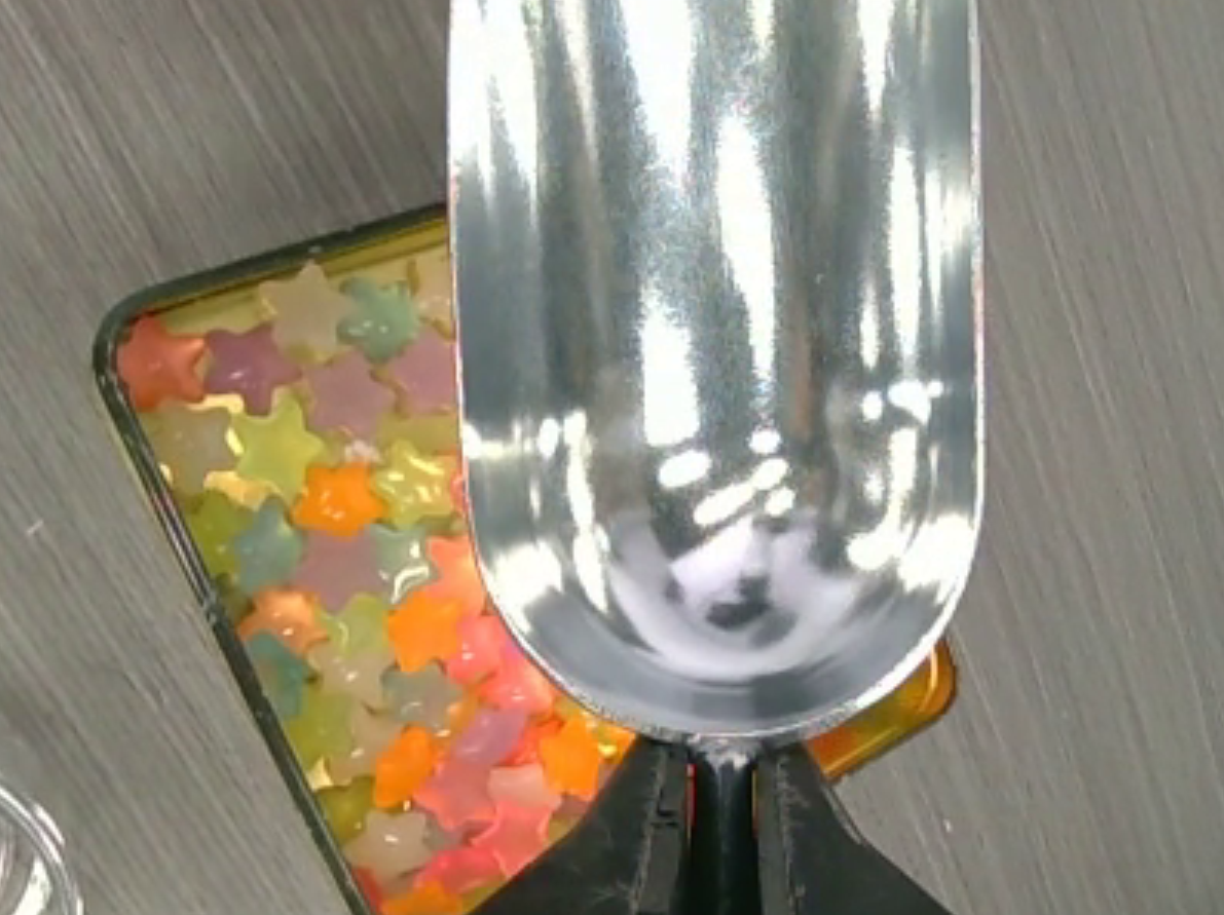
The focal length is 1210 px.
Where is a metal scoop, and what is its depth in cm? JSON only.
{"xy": [716, 75], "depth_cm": 10.9}
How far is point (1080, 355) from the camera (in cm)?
42.6
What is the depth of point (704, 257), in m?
0.117
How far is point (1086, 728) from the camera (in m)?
0.447
